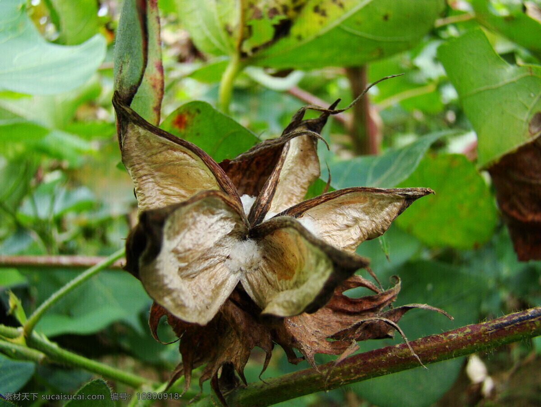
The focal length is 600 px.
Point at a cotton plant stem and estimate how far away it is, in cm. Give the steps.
Position in the image: (67, 290)
Opposite edges: (22, 327), (123, 247)
Apparent span = √((123 - 22)² + (327 - 247)²) = 129 px
Actual span ≈ 3.1 cm
Distance = focal length × actual span / apparent span = 600 × 3.1 / 129 = 14.4 cm
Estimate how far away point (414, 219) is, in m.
0.194
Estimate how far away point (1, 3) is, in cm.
15.0
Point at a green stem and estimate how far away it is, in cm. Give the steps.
Position in the image: (84, 363)
Opposite edges: (27, 339), (154, 384)
Apparent span = √((154 - 27)² + (384 - 339)²) = 135 px
Actual span ≈ 3.2 cm
Distance = focal length × actual span / apparent span = 600 × 3.2 / 135 = 14.2 cm
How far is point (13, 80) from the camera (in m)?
0.156
